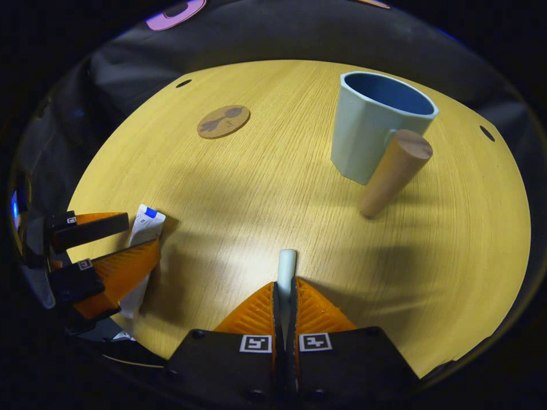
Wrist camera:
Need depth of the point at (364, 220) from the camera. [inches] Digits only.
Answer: 6.0
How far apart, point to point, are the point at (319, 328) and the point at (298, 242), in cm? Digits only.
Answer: 8.9
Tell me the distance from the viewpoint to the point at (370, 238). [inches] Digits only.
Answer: 5.7
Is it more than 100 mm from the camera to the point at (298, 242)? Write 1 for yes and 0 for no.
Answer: 1
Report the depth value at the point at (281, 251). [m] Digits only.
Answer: 0.149
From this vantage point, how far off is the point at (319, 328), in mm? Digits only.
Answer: 74
